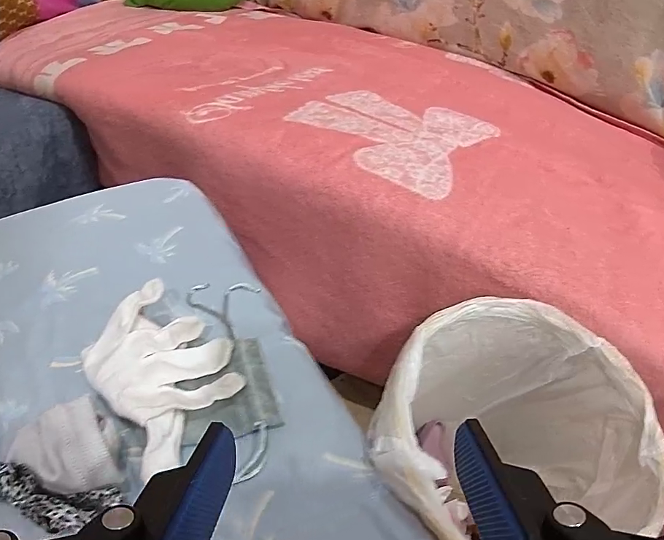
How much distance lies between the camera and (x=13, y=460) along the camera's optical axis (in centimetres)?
18.7

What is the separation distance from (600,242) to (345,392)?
1.180 ft

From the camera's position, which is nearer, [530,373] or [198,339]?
[198,339]

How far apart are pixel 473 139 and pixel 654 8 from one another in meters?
0.57

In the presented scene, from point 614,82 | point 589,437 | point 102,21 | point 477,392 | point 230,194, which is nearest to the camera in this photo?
point 589,437

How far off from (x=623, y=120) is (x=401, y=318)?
2.449 ft

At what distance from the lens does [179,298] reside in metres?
0.34

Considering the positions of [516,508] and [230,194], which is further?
[230,194]

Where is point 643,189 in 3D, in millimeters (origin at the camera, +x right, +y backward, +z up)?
(474, -564, 136)

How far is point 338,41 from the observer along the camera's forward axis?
0.83 meters

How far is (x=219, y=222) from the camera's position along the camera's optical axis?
16.90 inches

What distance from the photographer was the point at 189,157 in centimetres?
50.2

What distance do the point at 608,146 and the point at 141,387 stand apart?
784mm

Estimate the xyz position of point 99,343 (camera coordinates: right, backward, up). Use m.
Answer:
(-0.159, -0.275, -0.047)

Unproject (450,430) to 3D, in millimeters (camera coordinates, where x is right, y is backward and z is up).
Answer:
(126, -445, -169)

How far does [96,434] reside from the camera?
209mm

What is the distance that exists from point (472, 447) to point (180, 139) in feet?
1.62

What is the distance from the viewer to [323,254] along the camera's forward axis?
469mm

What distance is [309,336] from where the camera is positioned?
0.52 meters

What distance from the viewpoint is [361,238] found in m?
0.44

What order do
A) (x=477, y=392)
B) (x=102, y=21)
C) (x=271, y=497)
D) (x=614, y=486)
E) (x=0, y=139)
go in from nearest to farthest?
(x=271, y=497) → (x=614, y=486) → (x=477, y=392) → (x=0, y=139) → (x=102, y=21)

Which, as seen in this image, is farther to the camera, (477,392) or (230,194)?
(230,194)

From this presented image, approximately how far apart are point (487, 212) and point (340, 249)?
15.3 centimetres
